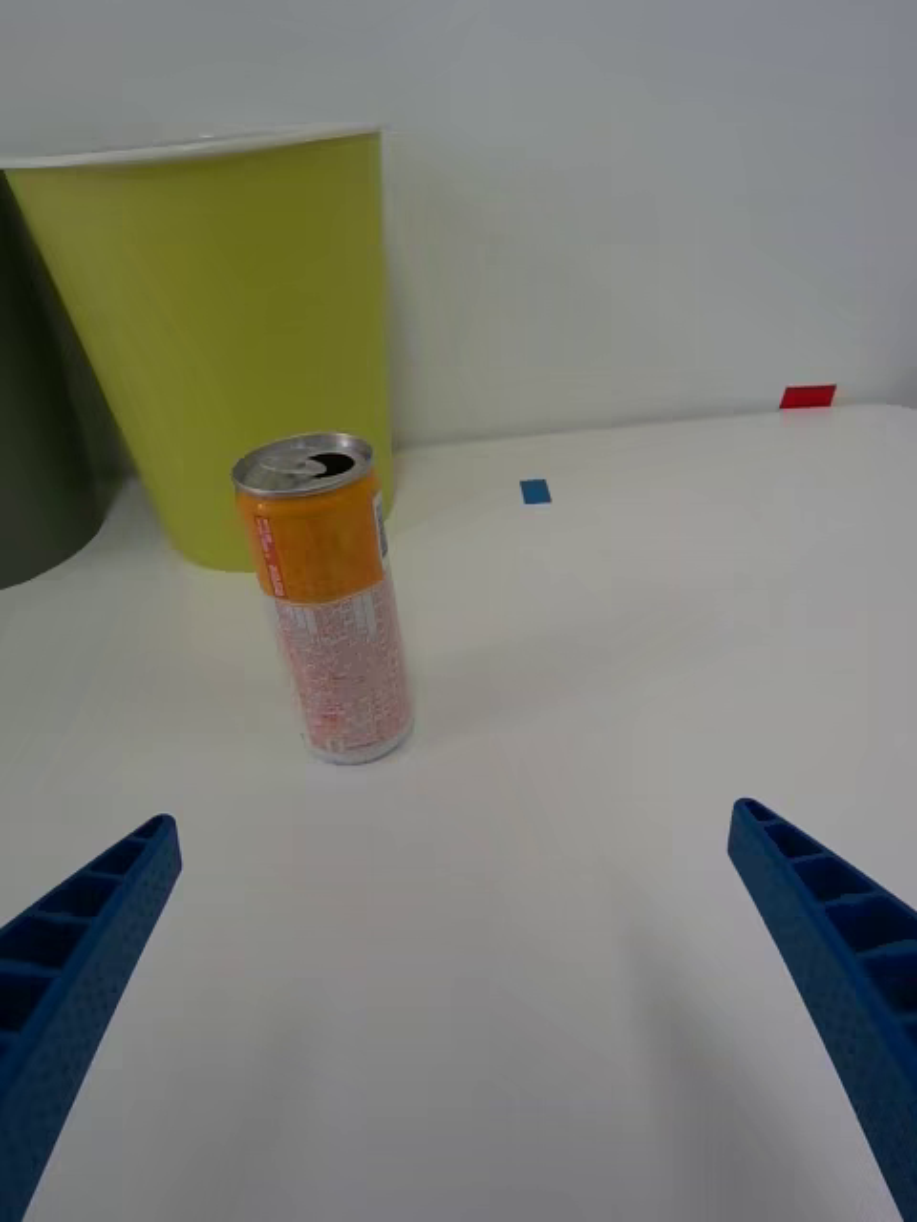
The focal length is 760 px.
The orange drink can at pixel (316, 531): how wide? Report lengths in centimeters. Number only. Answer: 4.6
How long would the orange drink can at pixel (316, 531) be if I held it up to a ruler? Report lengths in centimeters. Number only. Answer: 13.6
